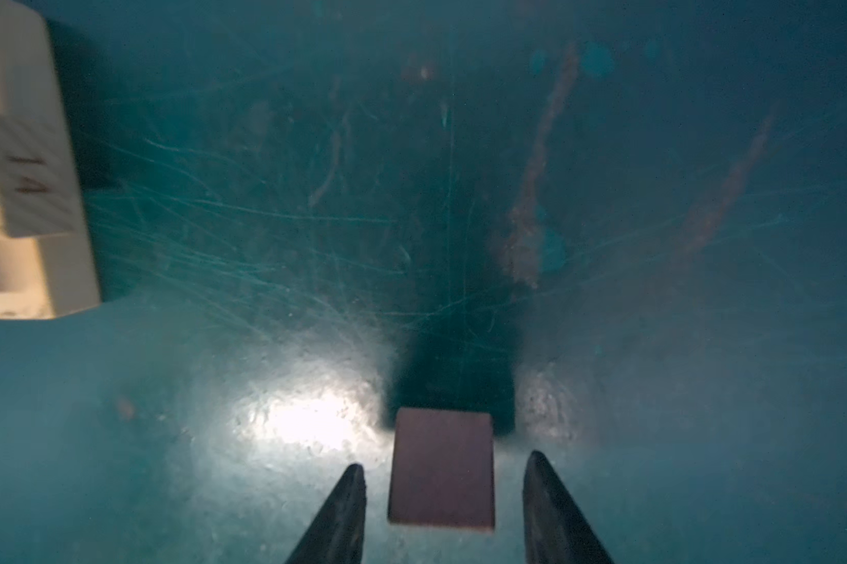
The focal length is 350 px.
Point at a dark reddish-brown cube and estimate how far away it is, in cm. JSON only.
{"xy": [444, 441], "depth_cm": 10.1}
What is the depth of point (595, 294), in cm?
9.8
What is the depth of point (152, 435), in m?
0.114
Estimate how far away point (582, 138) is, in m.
0.090
